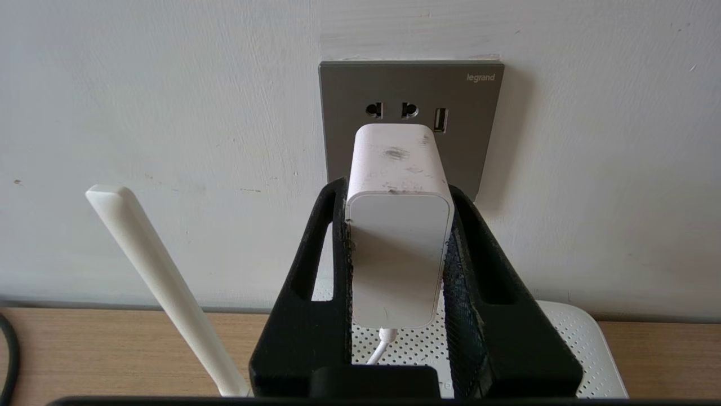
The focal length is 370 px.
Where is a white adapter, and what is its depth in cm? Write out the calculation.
Position in the image: (399, 203)
Opposite edges: (350, 226), (451, 226)
Span in the image = 451 − 350 = 101 px
Real span ≈ 2.9 cm
Distance from the camera = focal length × real span ÷ span in the image = 370 × 2.9 ÷ 101 = 10.6 cm
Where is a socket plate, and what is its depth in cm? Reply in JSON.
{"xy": [434, 85], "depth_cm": 16.7}
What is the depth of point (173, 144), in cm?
20.1
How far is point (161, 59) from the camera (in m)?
0.174
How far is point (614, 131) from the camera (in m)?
0.186
